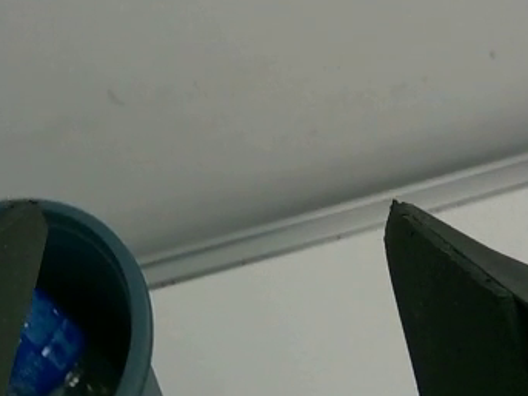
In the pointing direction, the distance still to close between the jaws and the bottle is 6.0cm.
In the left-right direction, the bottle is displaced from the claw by 11.8cm left.
